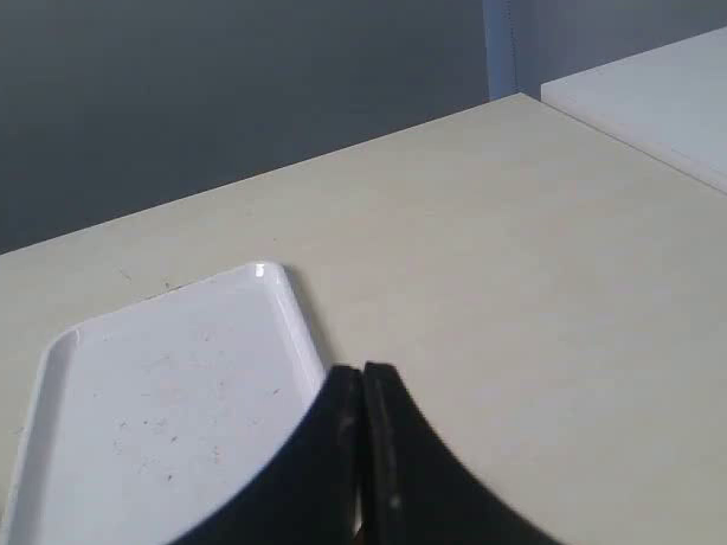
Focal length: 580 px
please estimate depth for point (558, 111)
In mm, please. Point (558, 111) sits about 646 millimeters away.
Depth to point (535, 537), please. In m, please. Roughly 0.064 meters.
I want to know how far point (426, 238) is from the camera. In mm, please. Close to 493 millimeters.
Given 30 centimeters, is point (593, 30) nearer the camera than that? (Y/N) N
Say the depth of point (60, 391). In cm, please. The depth is 42.5 centimeters.
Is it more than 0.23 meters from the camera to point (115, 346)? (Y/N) Y
